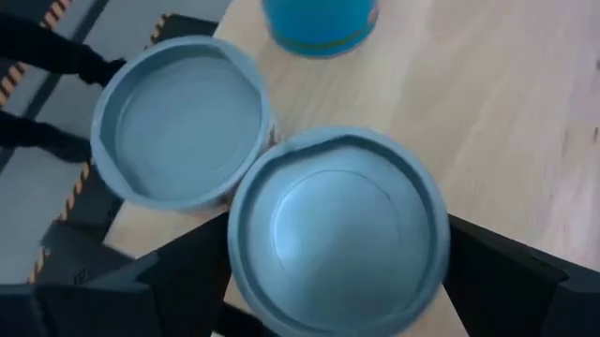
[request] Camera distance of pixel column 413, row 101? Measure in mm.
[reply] about 320 mm
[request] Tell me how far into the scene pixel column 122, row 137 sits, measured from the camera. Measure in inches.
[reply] about 4.5 in
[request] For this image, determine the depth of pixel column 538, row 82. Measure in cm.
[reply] about 31.1 cm
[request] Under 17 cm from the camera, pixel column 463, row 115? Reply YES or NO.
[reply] NO
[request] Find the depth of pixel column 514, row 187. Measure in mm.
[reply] about 286 mm
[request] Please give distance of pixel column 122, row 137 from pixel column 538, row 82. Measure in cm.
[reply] about 37.8 cm
